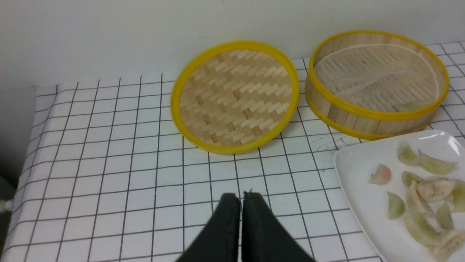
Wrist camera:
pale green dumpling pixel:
column 411, row 106
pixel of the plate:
column 363, row 203
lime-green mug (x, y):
can't see any lime-green mug
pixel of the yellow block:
not in this picture
